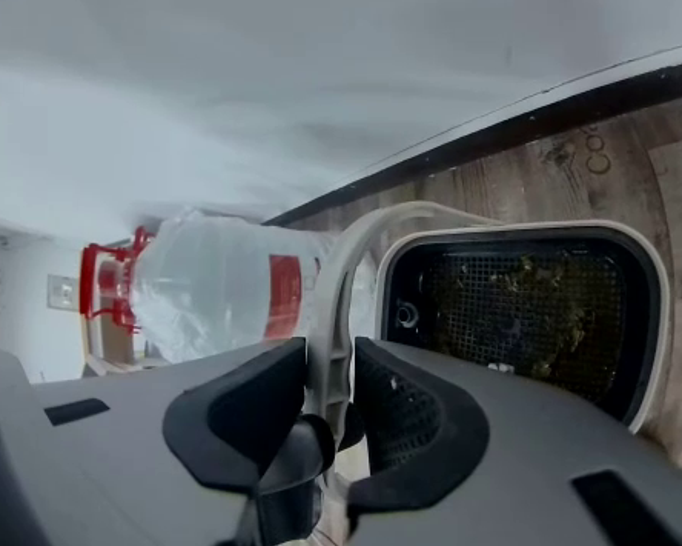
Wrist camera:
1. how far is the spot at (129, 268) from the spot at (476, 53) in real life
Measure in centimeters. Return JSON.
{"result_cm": 50.6}
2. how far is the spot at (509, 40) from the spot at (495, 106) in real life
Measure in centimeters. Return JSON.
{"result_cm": 10.0}
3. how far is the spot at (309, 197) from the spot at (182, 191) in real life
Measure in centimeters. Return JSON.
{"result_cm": 33.0}
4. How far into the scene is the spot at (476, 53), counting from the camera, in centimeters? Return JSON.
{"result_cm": 14.4}
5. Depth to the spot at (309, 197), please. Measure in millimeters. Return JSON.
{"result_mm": 530}
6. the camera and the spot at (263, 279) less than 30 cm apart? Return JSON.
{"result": false}
